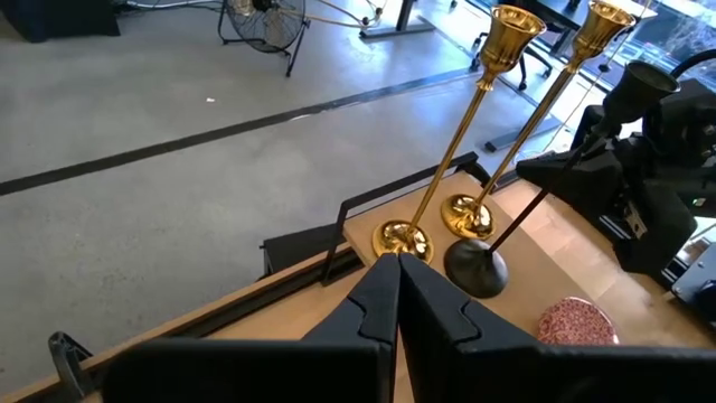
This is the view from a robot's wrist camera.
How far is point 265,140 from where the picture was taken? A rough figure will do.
6 ft
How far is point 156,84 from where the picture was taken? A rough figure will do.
6 ft
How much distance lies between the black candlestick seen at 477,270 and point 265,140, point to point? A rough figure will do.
5 ft
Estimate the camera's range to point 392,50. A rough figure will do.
9 ft
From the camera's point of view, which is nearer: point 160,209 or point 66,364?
Point 66,364
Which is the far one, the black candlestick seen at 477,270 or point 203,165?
Point 203,165
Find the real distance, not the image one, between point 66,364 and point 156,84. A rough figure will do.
6 ft
